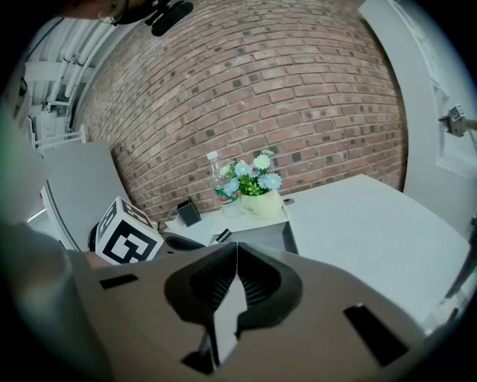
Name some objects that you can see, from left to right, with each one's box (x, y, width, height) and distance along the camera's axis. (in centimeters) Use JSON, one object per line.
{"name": "small black box", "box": [177, 198, 24, 29], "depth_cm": 55.0}
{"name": "clear plastic bottle", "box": [207, 151, 36, 68], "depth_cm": 36.0}
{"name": "yellow flower pot", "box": [241, 190, 41, 30], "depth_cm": 30.2}

